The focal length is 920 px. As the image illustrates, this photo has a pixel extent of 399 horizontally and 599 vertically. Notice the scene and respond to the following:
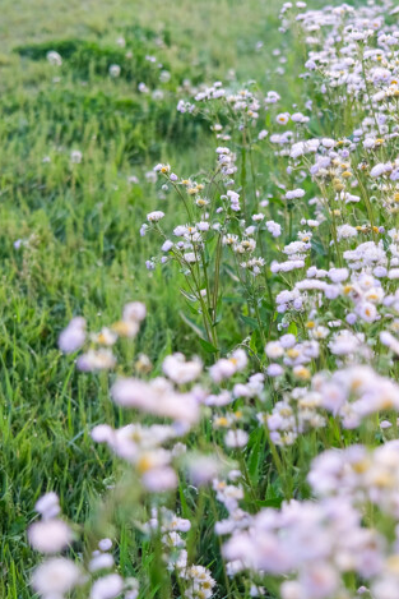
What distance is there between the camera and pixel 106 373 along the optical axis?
3.08 meters

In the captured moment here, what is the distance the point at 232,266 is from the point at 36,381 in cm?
86

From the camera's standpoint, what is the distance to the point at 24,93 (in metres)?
5.61

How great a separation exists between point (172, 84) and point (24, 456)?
3.47 meters

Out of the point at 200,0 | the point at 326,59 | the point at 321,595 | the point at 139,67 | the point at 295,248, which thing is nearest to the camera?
the point at 321,595

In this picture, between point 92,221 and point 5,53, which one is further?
point 5,53

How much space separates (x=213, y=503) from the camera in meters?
2.61

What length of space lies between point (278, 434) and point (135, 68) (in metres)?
4.70

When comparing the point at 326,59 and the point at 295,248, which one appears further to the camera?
the point at 326,59

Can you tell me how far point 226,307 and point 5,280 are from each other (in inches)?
36.0

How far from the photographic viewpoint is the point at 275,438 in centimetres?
164

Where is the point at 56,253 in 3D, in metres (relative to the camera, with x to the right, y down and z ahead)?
(-0.61, -0.20, 3.99)

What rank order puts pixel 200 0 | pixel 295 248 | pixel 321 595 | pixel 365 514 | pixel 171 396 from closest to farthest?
pixel 321 595 → pixel 171 396 → pixel 365 514 → pixel 295 248 → pixel 200 0

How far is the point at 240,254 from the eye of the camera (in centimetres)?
305

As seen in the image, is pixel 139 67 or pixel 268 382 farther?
pixel 139 67

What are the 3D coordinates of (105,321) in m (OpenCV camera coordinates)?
(-0.34, 0.08, 3.36)

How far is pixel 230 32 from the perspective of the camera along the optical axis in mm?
6925

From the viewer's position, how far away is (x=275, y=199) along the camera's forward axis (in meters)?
3.59

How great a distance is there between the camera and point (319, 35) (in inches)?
196

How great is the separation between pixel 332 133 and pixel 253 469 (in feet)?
6.36

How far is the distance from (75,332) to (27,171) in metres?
3.53

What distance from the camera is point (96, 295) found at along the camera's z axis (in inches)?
145

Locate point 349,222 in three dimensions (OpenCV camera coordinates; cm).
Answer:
(50, -25, 303)
